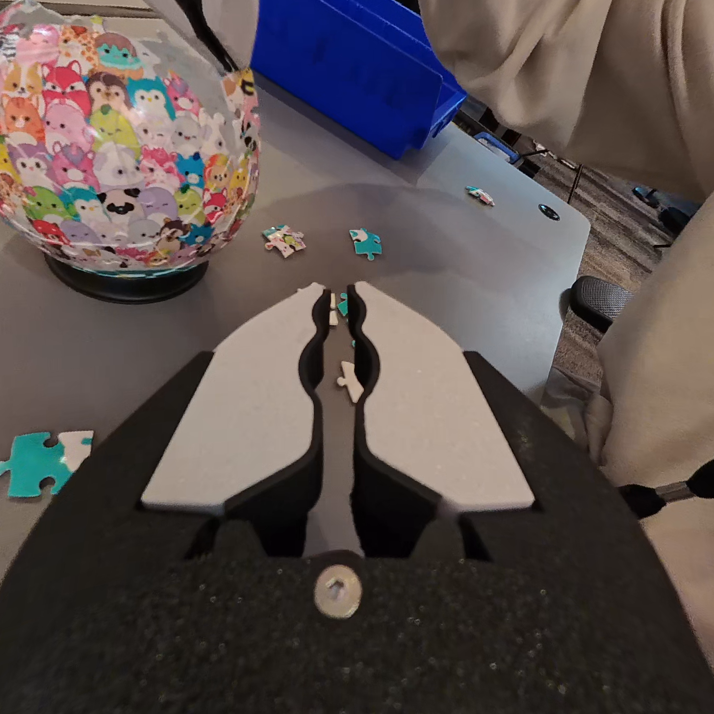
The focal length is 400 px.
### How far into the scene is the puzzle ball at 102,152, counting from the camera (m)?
Around 0.137 meters.

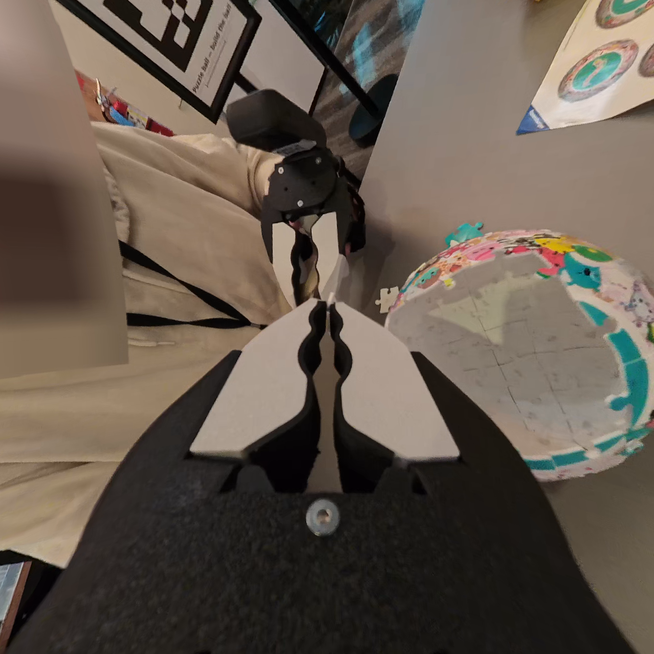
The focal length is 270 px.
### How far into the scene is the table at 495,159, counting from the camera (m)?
Around 0.267 meters.

